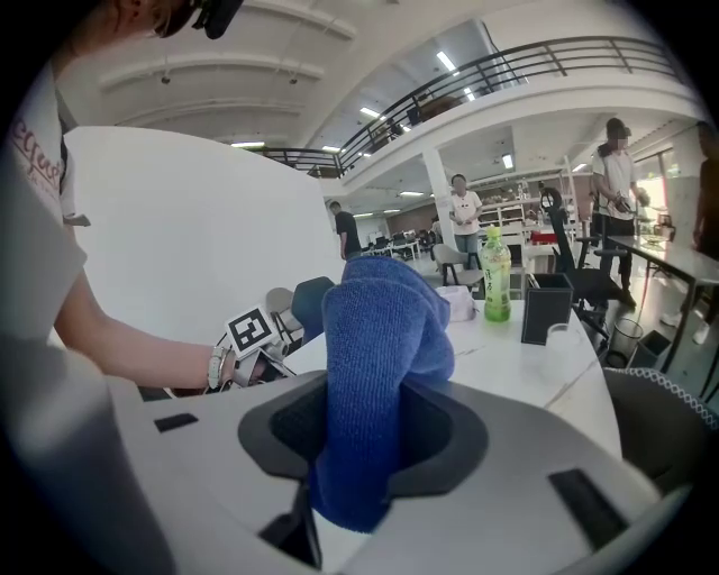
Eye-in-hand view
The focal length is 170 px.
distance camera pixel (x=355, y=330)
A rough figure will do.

0.1 metres

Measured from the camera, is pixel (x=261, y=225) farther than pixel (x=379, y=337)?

yes

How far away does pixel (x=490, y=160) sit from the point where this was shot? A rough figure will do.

2.9 metres

